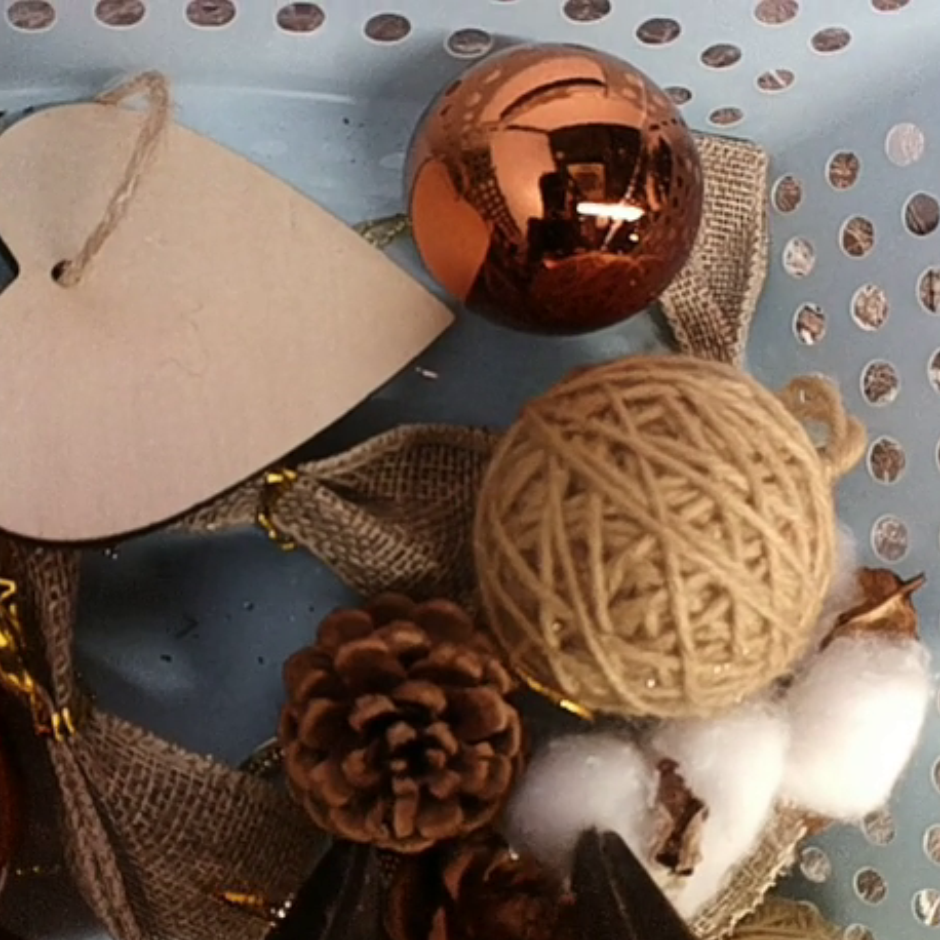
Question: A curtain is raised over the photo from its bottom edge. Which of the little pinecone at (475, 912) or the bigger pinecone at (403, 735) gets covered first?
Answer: The little pinecone.

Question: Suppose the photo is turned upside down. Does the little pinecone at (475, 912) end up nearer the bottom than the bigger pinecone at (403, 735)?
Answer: No.

